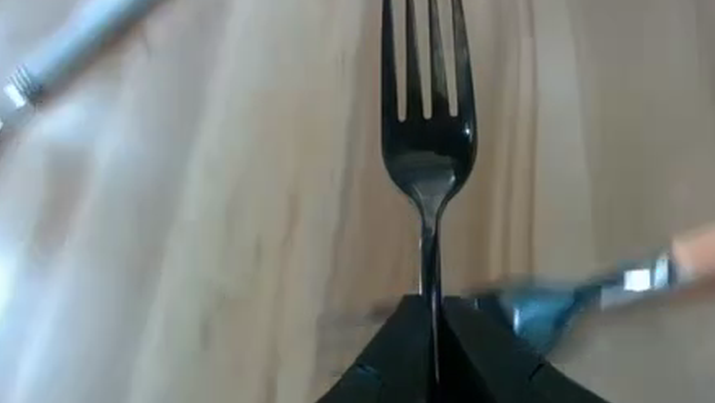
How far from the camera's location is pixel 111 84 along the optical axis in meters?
0.229

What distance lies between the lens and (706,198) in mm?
135

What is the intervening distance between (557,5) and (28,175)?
0.209 metres

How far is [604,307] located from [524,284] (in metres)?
0.020

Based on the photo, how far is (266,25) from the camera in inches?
8.67

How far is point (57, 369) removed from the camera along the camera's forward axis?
6.51 inches

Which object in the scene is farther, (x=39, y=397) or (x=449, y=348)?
(x=39, y=397)

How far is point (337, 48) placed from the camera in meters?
0.202

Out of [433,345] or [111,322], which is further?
[111,322]

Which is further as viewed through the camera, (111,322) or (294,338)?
(111,322)

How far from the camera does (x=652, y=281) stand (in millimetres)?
128

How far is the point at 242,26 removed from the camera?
224 mm

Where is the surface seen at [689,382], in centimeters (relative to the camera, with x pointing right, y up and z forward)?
(7.6, -4.2, 11.5)

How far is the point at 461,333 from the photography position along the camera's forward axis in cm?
8.4

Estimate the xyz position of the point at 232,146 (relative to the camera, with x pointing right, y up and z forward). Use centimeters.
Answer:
(-4.4, 1.9, 19.2)

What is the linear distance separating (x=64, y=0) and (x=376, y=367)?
27.7 centimetres

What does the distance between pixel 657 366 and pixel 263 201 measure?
122 mm

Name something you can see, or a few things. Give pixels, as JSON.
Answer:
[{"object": "dark all-metal fork", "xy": [428, 144]}]
